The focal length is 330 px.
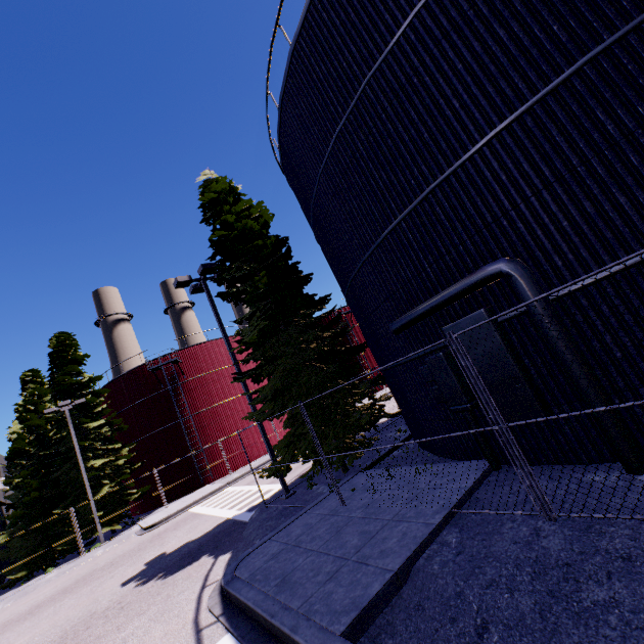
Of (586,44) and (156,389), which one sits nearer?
(586,44)

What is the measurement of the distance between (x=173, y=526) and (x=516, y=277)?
20.7 metres

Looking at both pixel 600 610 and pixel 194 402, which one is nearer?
pixel 600 610

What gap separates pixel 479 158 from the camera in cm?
622

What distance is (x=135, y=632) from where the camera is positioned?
7823 millimetres

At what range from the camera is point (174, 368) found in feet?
98.4

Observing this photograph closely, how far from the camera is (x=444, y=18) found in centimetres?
624

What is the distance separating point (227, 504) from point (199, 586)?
916 cm

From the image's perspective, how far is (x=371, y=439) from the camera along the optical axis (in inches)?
507

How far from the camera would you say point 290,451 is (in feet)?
39.6

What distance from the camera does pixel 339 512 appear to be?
28.1 ft

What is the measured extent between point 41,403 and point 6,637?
2253 cm

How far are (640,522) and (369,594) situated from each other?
3.75 meters

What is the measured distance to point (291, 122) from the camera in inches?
415

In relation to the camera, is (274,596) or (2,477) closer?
(274,596)

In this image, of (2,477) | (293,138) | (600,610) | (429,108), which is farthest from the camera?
(2,477)

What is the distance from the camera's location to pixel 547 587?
4.12 metres

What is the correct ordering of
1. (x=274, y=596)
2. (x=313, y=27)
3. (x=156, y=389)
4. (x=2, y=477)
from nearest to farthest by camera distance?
(x=274, y=596) < (x=313, y=27) < (x=156, y=389) < (x=2, y=477)

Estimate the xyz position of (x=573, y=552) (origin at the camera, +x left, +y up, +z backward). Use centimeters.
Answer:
(-328, -300, -431)

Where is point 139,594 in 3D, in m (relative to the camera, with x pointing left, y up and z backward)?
(5.67, -8.46, -10.17)

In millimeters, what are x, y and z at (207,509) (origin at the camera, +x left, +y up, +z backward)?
(6498, -10577, -18479)

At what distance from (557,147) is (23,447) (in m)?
35.1

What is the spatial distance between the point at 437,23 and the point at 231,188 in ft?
34.7
